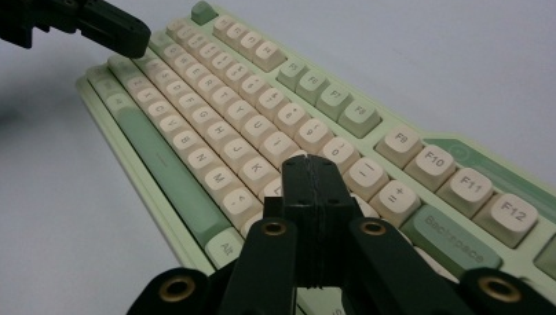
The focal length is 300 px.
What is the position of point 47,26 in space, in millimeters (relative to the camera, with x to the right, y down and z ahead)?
(-163, -92, 212)

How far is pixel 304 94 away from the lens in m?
0.19

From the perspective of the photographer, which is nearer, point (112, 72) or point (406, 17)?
point (112, 72)

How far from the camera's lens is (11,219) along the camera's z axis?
0.20m

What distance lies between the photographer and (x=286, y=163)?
3.88 inches

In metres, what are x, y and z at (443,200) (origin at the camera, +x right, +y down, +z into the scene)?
(0.079, 0.020, 0.140)

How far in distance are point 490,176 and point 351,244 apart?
0.11 m

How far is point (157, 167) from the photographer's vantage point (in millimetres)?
173

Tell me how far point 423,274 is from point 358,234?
1.6 cm

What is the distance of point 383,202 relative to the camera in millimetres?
139

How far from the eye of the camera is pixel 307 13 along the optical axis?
31.1 cm

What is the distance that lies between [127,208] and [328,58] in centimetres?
19.7

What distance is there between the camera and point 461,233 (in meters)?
0.12

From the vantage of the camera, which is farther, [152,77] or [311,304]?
[152,77]

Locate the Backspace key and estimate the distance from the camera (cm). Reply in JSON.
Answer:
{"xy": [458, 245], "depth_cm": 12.2}

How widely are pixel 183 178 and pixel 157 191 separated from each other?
0.02 meters

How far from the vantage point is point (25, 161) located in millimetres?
227

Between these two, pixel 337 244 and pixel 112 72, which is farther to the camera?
pixel 112 72
